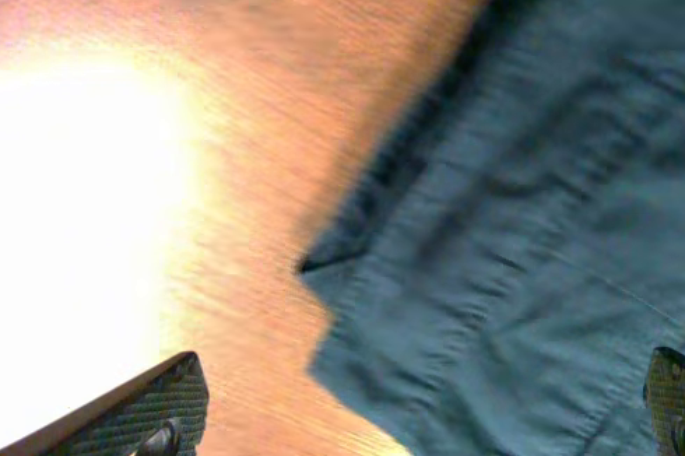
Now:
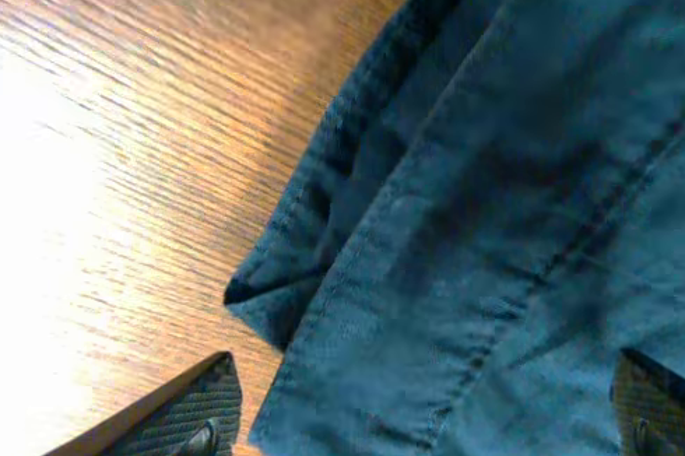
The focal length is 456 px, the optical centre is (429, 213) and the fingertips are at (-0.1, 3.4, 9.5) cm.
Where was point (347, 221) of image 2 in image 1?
[383, 218]
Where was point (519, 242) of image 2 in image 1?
[503, 238]
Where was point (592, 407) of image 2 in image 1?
[559, 373]
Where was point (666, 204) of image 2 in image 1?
[606, 217]
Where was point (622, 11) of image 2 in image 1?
[570, 88]
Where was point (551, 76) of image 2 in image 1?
[526, 129]
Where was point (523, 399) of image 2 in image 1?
[507, 360]
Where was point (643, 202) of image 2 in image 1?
[590, 215]
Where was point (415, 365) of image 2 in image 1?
[428, 323]
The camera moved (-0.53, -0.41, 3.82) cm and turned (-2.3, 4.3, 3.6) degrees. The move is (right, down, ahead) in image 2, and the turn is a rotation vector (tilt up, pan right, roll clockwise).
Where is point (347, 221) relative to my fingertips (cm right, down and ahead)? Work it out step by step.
In image 1: (383, 218)
Lens distortion: small
Corrected for the turn = (383, 218) rotated by (2.3, -4.3, -3.6) degrees = (348, 204)
Disparity in y = 204 − 221 = -17 px
Pixels from centre = 204 − 213 = -9 px
Depth = (focal length × move down − pixels from centre × move ahead) ÷ disparity = (456 × (-0.41) − (-9) × 3.82) ÷ (-17) = (-186.96 − (-34.38)) ÷ (-17) = -152.58 ÷ (-17) = 9.0 cm
Right of the camera = (x − centre x) × depth ÷ focal length = (347 − 429) × 9.0 ÷ 456 = -1.6 cm
Down from the camera = (y − centre y) × depth ÷ focal length = (221 − 213) × 9.0 ÷ 456 = 0.2 cm
Offset = (right, down, depth) − fingertips = (-1.6, 0.2, 9.0) − (-0.1, 3.4, 9.5) = (-1.5, -3.2, -0.5) cm
Would the fingertips close on that exact spot? no
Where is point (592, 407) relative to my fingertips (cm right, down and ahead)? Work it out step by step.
In image 1: (559, 373)
Lens distortion: small
Corrected for the turn = (559, 373) rotated by (2.3, -4.3, -3.6) degrees = (530, 343)
Disparity in y = 343 − 407 = -64 px
Pixels from centre = 343 − 213 = 130 px
Depth = (focal length × move down − pixels from centre × move ahead) ÷ disparity = (456 × (-0.41) − 130 × 3.82) ÷ (-64) = (-186.96 − 496.6) ÷ (-64) = -683.56 ÷ (-64) = 10.7 cm
Right of the camera = (x − centre x) × depth ÷ focal length = (592 − 429) × 10.7 ÷ 456 = 3.8 cm
Down from the camera = (y − centre y) × depth ÷ focal length = (407 − 213) × 10.7 ÷ 456 = 4.6 cm
Offset = (right, down, depth) − fingertips = (3.8, 4.6, 10.7) − (-0.1, 3.4, 9.5) = (3.9, 1.2, 1.2) cm
Would the fingertips close on that exact spot? maybe
